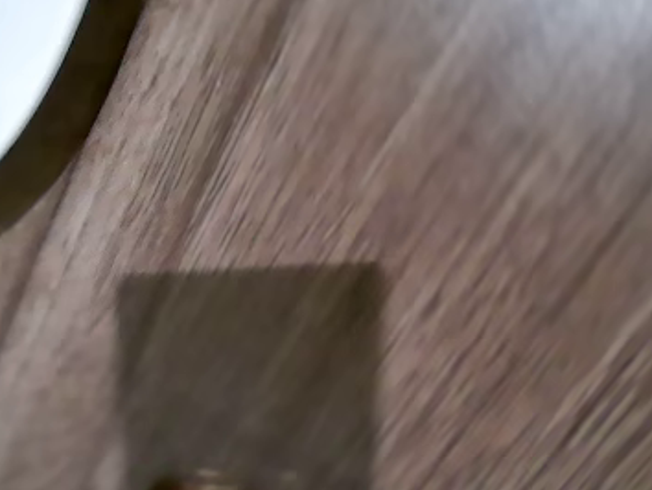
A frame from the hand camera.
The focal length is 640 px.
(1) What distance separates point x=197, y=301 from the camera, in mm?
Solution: 134 millimeters
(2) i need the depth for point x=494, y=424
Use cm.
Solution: 12.6 centimeters
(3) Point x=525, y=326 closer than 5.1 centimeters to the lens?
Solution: no
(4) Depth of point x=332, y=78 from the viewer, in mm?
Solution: 125 millimeters
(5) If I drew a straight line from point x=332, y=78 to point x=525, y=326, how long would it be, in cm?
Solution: 5.8 centimeters
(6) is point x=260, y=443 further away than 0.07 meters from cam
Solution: yes
